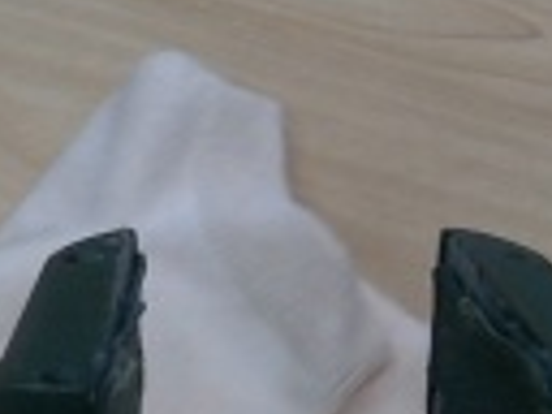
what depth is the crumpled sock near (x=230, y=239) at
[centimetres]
16.2 cm.
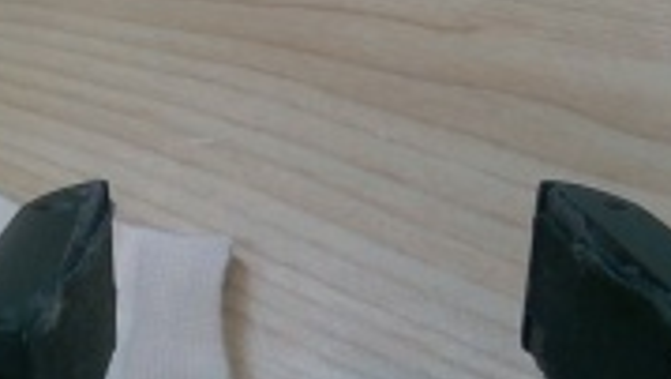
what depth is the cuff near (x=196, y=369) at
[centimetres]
14.0 cm.
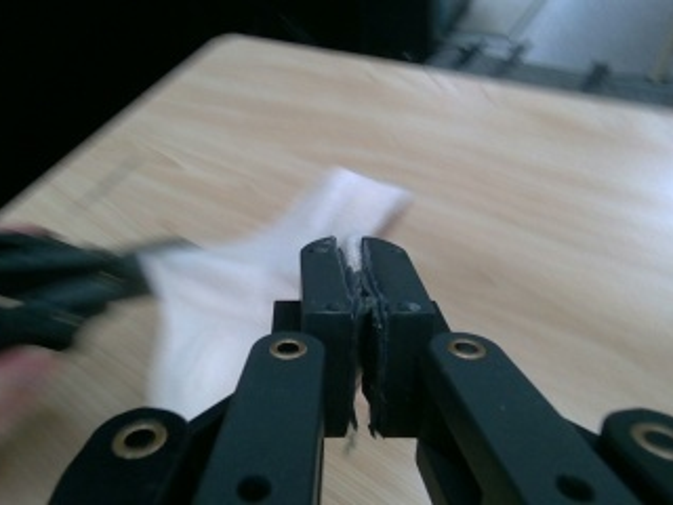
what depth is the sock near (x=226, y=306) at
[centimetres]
28.8 cm.
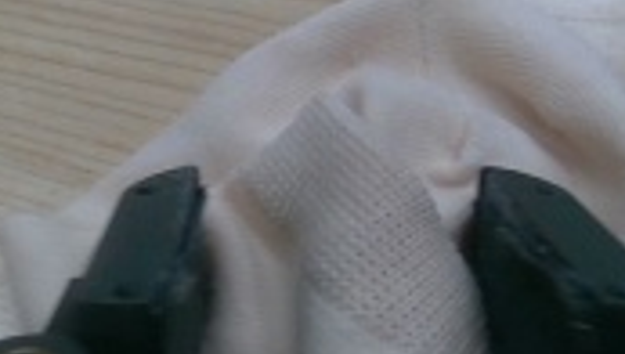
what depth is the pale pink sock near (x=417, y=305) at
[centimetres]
8.9 cm.
